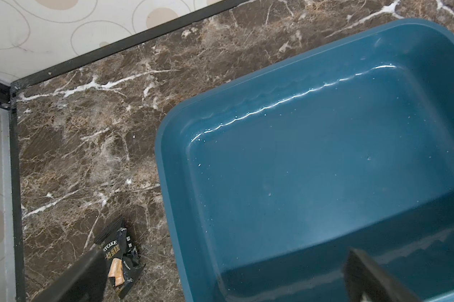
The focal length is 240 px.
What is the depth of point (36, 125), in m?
0.388
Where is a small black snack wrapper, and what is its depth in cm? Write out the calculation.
Location: (124, 266)
Opposite edges: (105, 227), (132, 285)
Apparent size = sqrt((132 - 105)^2 + (285 - 227)^2) = 64 px
Physical size ≈ 7.7 cm
Distance = focal length * physical size / apparent size = 240 * 7.7 / 64 = 28.9 cm
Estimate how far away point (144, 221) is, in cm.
32.6
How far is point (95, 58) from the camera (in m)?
0.422
